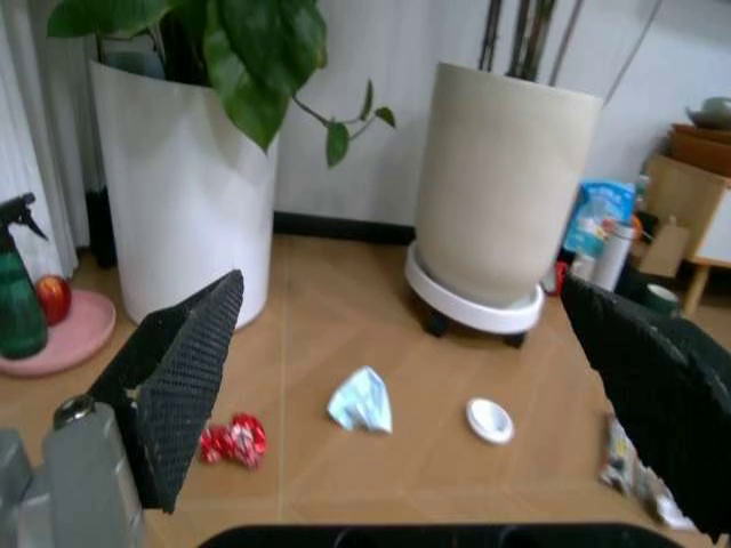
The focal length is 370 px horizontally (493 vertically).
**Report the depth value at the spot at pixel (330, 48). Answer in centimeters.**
119.3 centimeters

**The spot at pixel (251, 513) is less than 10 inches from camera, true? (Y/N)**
N

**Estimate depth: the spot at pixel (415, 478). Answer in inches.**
27.0 inches

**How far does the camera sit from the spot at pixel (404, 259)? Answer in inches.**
53.4 inches

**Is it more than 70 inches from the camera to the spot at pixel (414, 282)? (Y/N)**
N

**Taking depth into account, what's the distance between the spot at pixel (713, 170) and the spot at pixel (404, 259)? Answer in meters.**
1.092 meters

